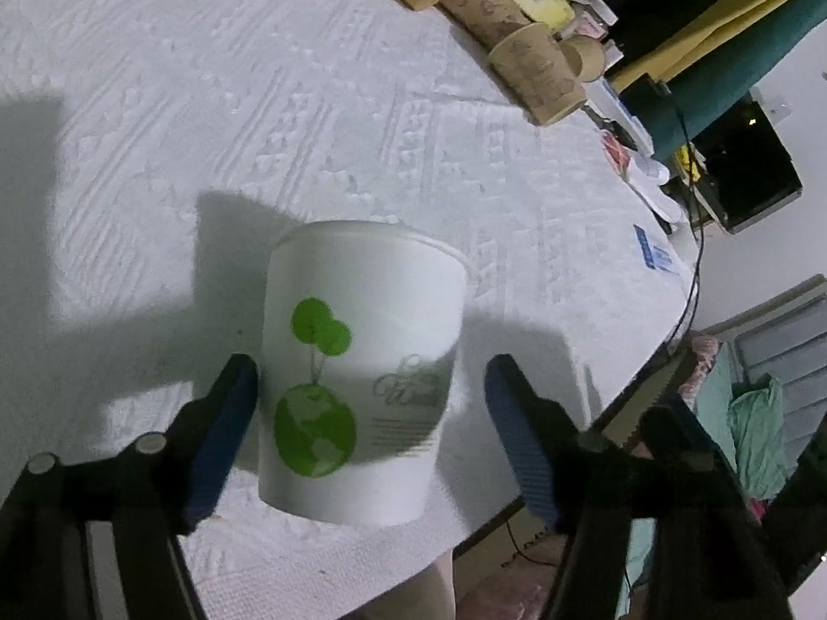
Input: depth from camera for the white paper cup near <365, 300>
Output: approximately 10.3 cm
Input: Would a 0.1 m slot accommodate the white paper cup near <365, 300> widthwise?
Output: yes
